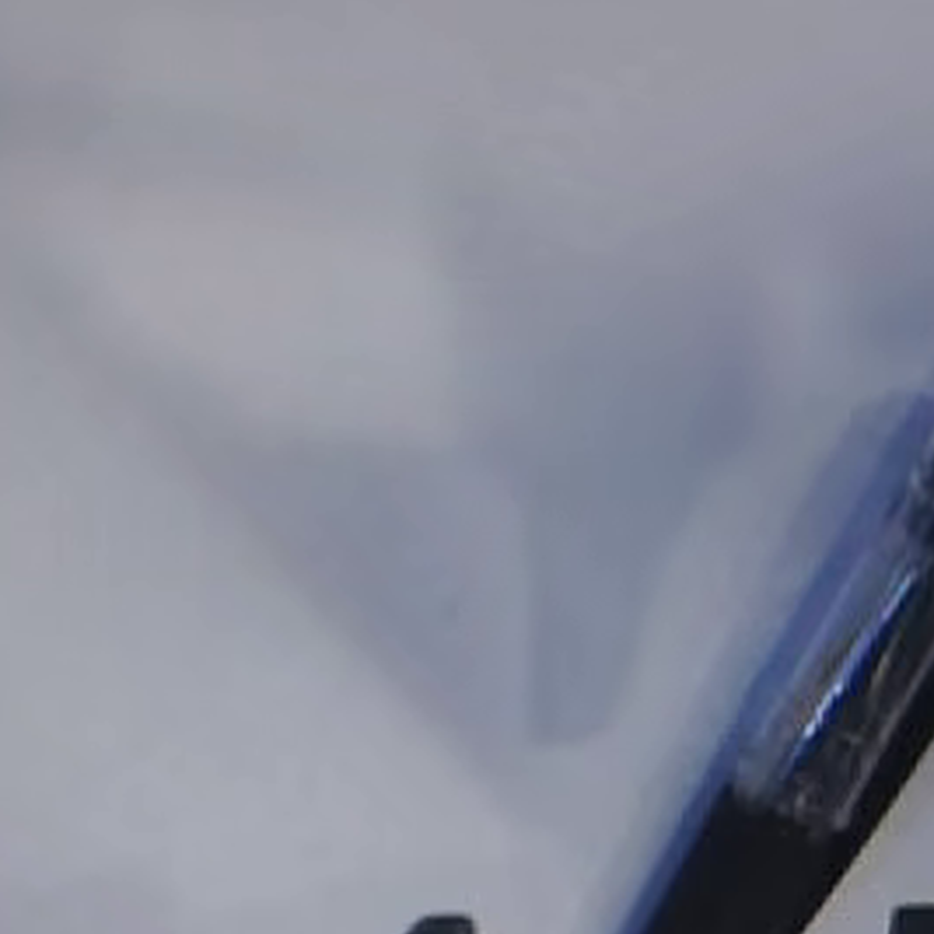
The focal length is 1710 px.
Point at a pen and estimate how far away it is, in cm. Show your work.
Location: (858, 687)
Opposite edges: (679, 834), (810, 915)
Size in pixels = √((810 - 679)² + (915 - 834)²) = 154 px
Physical size ≈ 1.3 cm
Depth = focal length × physical size / size in pixels = 1710 × 1.3 / 154 = 14.4 cm
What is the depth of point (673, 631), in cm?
14.2
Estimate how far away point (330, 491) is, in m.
0.137
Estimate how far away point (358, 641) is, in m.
0.141
